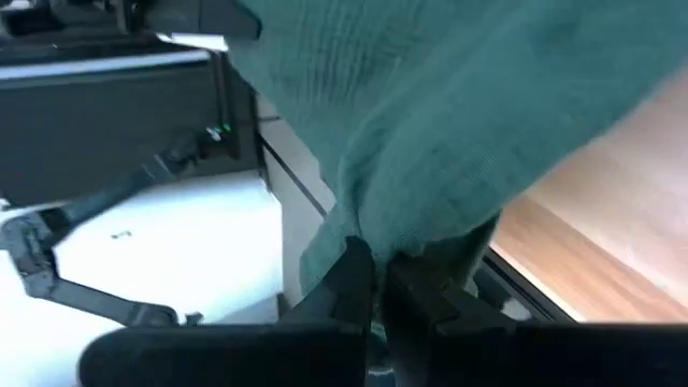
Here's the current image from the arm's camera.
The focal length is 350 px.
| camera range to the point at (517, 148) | 0.119 m |
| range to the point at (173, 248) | 2.584 m |
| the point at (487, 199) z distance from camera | 0.111 m |
